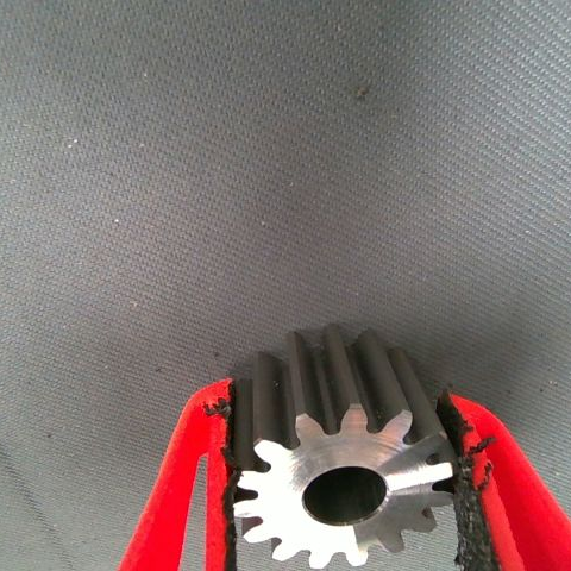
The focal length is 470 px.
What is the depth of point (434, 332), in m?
0.101
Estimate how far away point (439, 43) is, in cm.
7.5
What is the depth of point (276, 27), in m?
0.072
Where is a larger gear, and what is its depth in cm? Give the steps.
Location: (344, 455)
Opposite edges: (233, 449), (448, 444)
Span in the image = √((448 - 233)² + (449 - 444)²) = 215 px
Real span ≈ 3.7 cm
Distance = focal length × real span / span in the image = 470 × 3.7 / 215 = 8.1 cm
